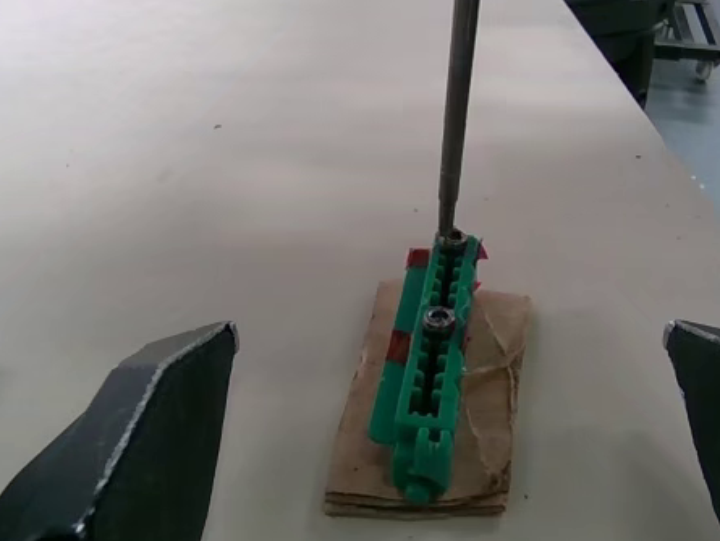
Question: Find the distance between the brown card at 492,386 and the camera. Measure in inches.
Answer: 4.2 inches, roughly.

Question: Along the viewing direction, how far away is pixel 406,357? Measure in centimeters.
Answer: I'd estimate 10.2 centimeters.

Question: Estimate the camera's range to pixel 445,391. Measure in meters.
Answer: Roughly 0.092 meters.

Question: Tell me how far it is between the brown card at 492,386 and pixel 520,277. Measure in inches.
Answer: roughly 1.4 inches

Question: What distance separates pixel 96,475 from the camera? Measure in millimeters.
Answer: 62 millimeters.

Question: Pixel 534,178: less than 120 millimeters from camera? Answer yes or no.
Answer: no

